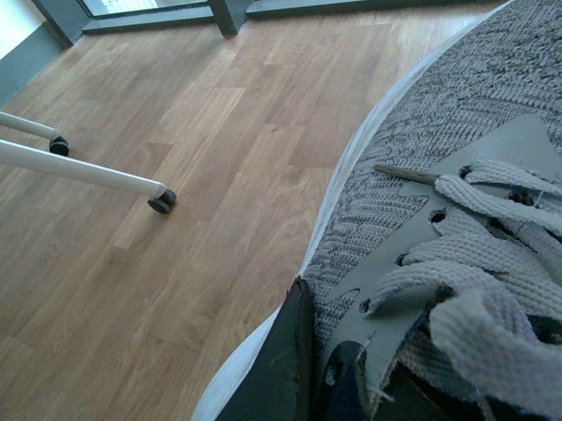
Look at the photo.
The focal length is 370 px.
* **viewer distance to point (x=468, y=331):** 2 inches
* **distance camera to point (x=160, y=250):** 29 inches
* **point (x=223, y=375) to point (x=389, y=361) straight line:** 4 inches
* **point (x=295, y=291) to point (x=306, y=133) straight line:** 30 inches
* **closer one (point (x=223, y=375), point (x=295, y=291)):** Point (x=295, y=291)
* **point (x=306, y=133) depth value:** 32 inches
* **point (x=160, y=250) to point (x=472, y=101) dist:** 28 inches
